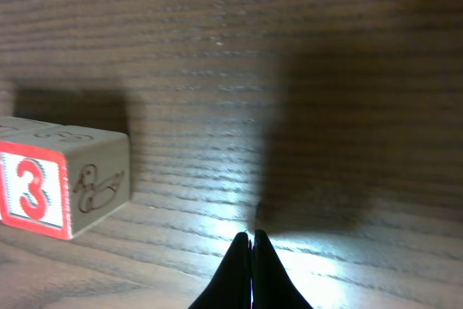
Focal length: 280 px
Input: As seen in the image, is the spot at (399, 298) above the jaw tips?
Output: No.
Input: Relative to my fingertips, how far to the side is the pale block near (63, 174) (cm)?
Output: 5.4 centimetres to the left.
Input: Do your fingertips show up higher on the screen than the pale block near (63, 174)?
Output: No.
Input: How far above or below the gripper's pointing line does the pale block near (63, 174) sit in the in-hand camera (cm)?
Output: 3.1 centimetres up.
